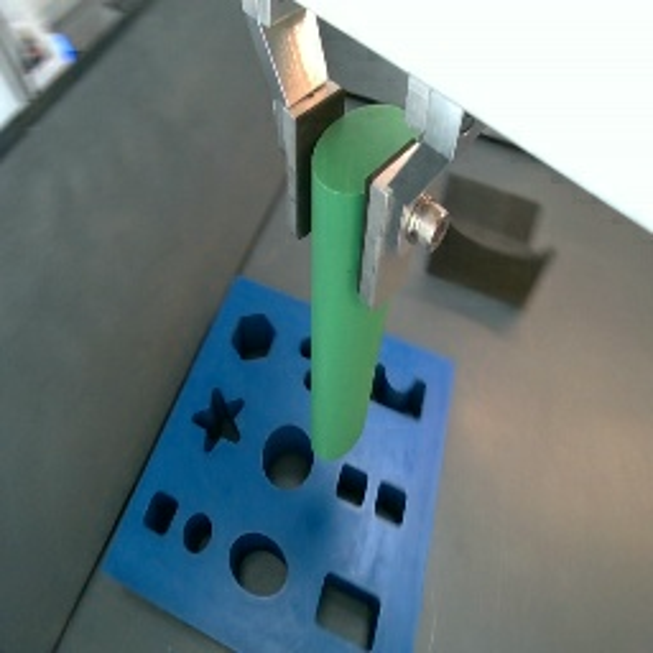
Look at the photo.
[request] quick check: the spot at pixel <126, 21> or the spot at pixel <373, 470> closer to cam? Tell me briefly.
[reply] Looks like the spot at pixel <373, 470>.
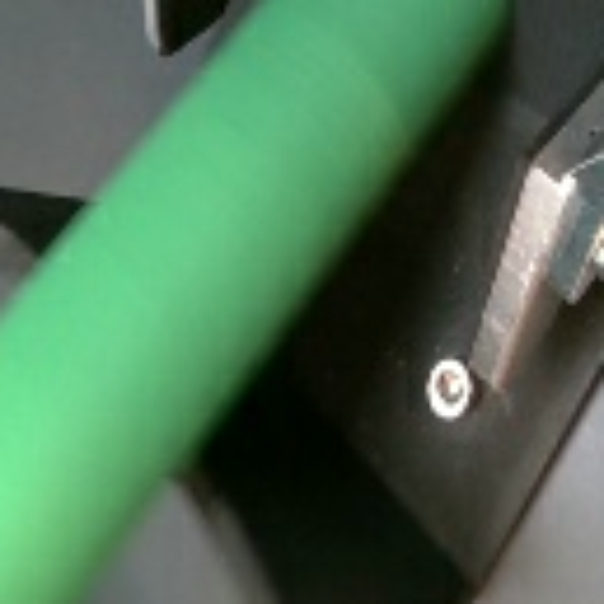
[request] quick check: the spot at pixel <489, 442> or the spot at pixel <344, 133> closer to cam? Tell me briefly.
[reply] Looks like the spot at pixel <344, 133>.
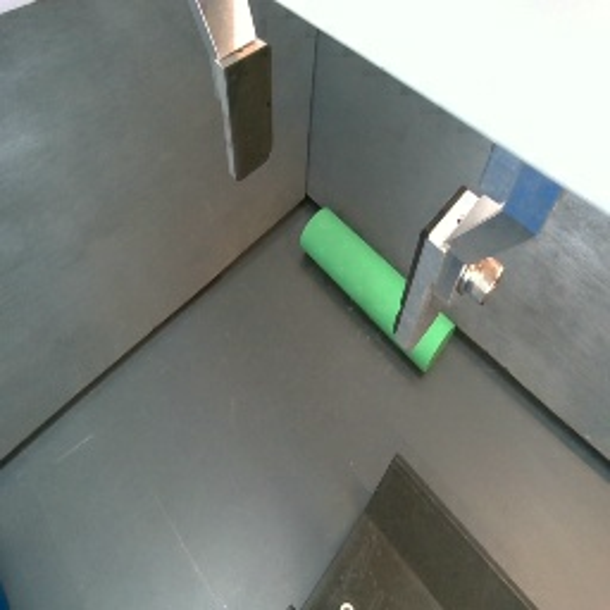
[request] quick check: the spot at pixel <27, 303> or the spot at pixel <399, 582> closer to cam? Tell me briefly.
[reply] Looks like the spot at pixel <399, 582>.
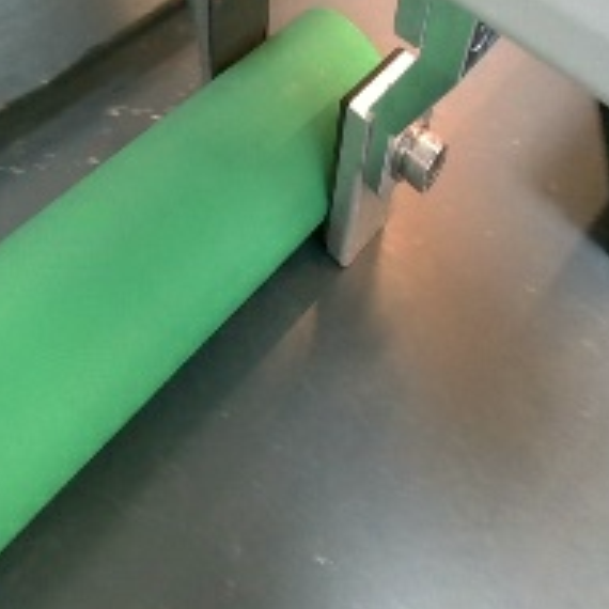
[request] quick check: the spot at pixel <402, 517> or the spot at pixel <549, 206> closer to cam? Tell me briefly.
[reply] Looks like the spot at pixel <402, 517>.
